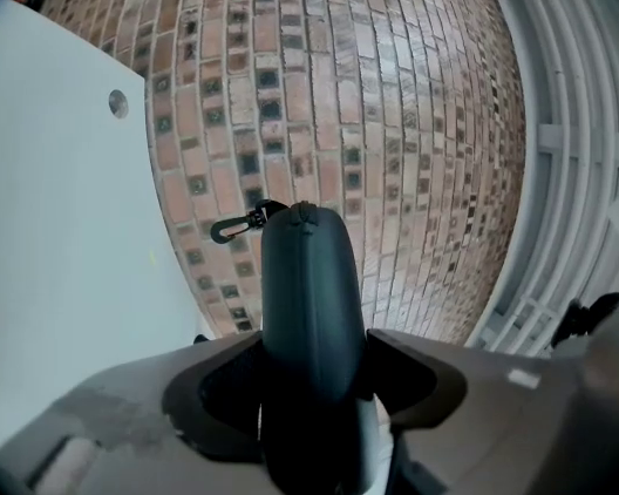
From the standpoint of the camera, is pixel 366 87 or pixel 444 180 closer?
pixel 366 87

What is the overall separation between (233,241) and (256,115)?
29.3 centimetres

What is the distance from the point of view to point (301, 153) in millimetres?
369

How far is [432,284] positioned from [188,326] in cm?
86.9

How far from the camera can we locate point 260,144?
344mm

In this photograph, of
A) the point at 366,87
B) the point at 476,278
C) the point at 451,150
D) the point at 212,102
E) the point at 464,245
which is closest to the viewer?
the point at 212,102

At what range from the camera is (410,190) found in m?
0.461

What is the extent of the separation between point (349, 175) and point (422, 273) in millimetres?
480

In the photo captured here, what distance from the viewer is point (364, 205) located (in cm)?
45.1

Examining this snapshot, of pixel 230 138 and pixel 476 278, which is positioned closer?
pixel 230 138

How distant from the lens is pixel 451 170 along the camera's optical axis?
465 mm

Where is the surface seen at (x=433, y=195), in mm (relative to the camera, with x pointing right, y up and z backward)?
(397, 166, -485)

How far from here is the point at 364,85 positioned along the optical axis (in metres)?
0.324

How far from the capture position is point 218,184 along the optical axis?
0.357 meters

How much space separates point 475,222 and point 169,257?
1.077 metres

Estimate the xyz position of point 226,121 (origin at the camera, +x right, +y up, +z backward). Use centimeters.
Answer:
(-17.8, 26.8, -30.8)

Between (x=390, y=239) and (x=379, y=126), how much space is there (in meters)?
0.325

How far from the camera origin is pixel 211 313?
0.480 metres

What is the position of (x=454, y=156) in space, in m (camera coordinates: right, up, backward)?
(0.481, 0.300, -0.446)

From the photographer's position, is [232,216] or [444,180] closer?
[232,216]

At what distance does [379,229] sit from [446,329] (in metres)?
0.933

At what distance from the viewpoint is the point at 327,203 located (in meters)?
0.428

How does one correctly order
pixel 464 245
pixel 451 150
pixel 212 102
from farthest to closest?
pixel 464 245 → pixel 451 150 → pixel 212 102
